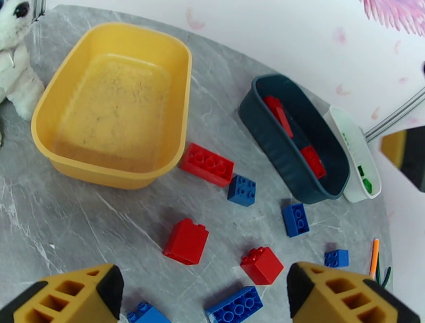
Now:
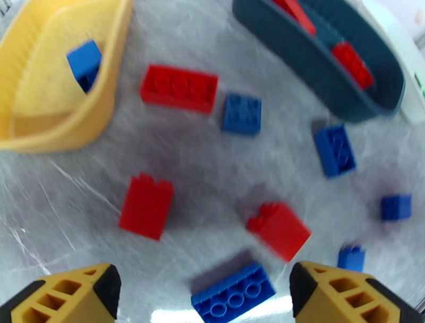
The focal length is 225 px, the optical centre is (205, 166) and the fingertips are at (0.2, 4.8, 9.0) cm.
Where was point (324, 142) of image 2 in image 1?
[290, 212]
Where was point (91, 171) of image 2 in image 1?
[135, 210]
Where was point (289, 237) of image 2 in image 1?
[271, 268]
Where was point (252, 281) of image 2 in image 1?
[248, 297]
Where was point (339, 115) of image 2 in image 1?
[298, 198]
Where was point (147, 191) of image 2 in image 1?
[191, 230]
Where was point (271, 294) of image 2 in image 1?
[260, 307]
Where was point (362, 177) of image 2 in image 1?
[311, 238]
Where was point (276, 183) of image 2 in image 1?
[258, 238]
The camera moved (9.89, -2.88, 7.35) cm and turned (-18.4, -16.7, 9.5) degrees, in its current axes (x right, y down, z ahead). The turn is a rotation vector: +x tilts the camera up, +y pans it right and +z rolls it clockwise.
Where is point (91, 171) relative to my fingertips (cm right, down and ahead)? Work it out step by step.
Same point in image 1: (135, 210)
Lens distortion: too large to triangulate
Depth: about 18.0 cm
Right of the camera: about -10.2 cm
Down from the camera: about 0.4 cm
Offset = (right, down, depth) - fingertips = (-10.2, 0.4, 18.0) - (0.2, 4.8, 9.0) = (-10.4, -4.4, 9.0) cm
Between the fingers? no
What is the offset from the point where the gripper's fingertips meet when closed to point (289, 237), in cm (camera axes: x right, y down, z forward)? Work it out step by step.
Same point in image 1: (271, 268)
Lens distortion: too large to triangulate
Depth: about 15.8 cm
Right of the camera: about 6.5 cm
Down from the camera: about 5.5 cm
Offset = (right, down, depth) - fingertips = (6.5, 5.5, 15.8) - (0.2, 4.8, 9.0) = (6.3, 0.7, 6.8) cm
Between the fingers? no
